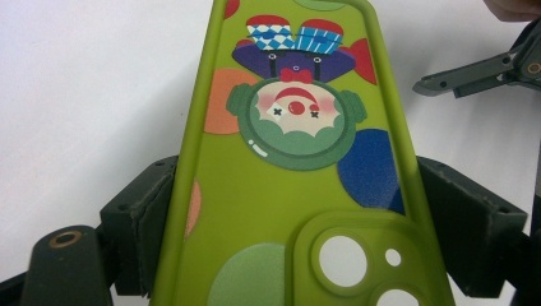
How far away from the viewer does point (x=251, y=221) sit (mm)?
approximately 72mm
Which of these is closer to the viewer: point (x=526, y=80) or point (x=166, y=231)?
point (x=166, y=231)
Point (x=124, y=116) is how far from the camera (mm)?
approximately 189mm
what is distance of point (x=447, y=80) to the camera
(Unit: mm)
approximately 137mm
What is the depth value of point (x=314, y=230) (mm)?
approximately 70mm
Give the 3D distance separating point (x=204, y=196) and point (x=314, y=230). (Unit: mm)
approximately 30mm
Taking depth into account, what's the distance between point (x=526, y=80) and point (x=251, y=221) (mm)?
approximately 148mm
